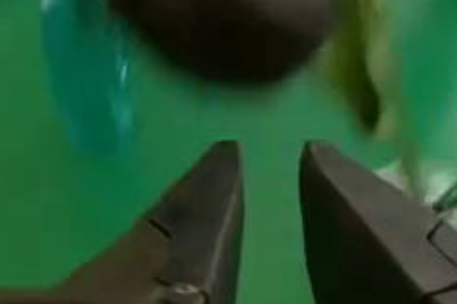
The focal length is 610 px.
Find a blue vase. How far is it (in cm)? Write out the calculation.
Position in the image: (84, 33)
Edges: (45, 61), (125, 48)
Span in pixels = sqrt((125 - 45)^2 + (61 - 48)^2) = 81 px
Real span ≈ 5.1 cm
Distance = focal length * real span / span in pixels = 610 * 5.1 / 81 = 38.4 cm
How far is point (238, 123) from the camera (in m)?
0.465
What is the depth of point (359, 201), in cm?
7.9
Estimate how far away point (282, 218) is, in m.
0.405
